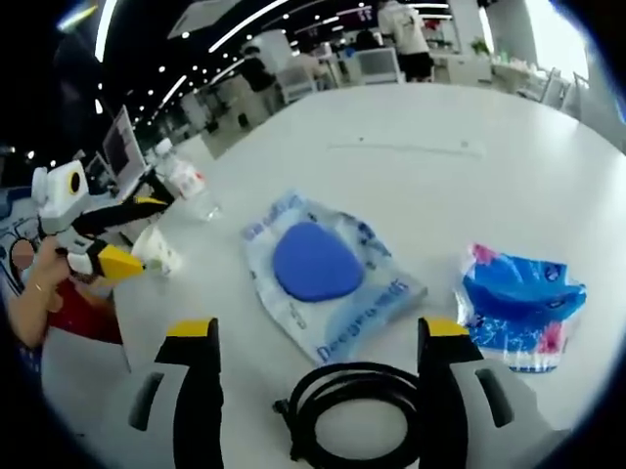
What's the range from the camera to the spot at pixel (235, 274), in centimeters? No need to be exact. Roughly 25 cm.
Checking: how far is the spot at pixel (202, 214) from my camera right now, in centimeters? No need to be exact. Approximately 35 cm.
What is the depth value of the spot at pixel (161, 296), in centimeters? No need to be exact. Maybe 26 cm.
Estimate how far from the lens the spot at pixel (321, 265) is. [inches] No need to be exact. Looks like 8 in.
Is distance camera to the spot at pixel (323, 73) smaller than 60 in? No.
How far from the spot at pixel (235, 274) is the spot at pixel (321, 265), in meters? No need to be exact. Looks like 0.12 m.
